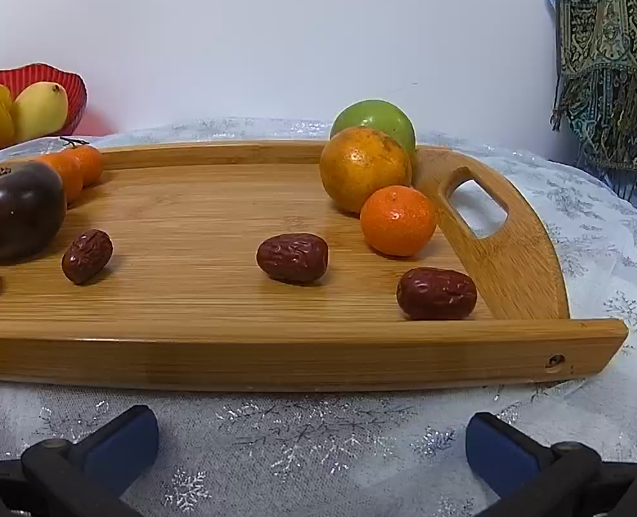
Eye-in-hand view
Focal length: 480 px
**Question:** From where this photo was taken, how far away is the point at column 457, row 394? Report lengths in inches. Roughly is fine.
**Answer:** 6 inches

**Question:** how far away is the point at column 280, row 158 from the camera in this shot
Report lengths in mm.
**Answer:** 364 millimetres

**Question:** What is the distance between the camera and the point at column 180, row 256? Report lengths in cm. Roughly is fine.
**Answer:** 23 centimetres

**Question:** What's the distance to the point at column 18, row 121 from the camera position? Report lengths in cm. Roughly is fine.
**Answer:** 47 centimetres

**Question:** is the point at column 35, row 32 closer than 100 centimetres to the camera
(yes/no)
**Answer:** Yes

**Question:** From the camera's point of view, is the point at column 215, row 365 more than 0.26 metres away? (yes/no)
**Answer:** No

